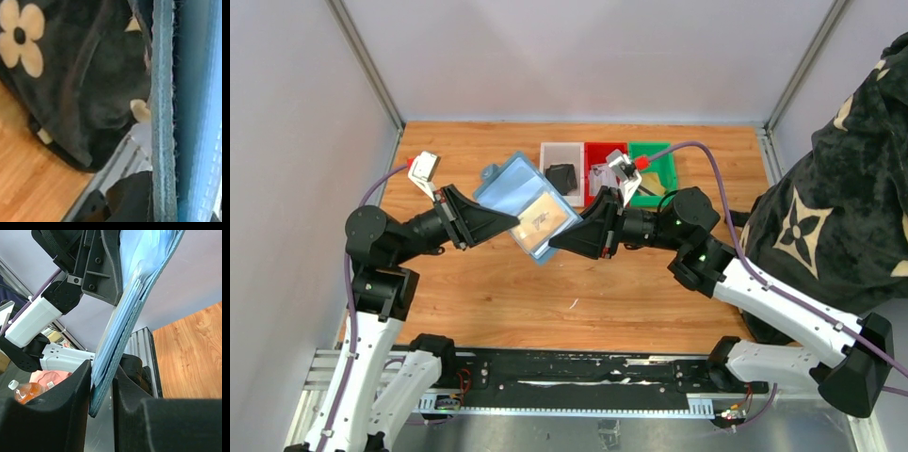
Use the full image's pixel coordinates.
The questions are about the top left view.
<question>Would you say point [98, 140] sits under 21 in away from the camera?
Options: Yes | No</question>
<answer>No</answer>
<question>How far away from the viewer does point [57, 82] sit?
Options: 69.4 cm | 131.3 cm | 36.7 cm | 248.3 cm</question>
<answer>69.4 cm</answer>
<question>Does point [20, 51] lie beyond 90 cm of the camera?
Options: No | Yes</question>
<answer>No</answer>
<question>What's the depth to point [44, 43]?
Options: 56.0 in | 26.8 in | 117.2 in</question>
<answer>26.8 in</answer>
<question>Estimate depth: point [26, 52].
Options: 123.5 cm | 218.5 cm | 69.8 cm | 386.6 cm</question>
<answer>69.8 cm</answer>
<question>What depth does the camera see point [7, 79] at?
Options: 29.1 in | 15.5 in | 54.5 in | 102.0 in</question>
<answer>29.1 in</answer>
